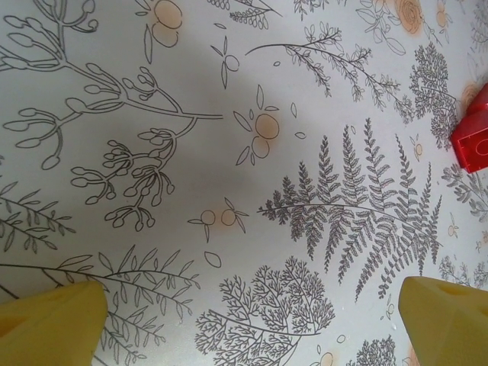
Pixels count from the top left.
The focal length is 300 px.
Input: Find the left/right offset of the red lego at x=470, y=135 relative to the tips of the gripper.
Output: My estimate is 15.7 cm to the right.
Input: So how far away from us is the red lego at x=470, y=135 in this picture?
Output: It's 20.9 cm away.
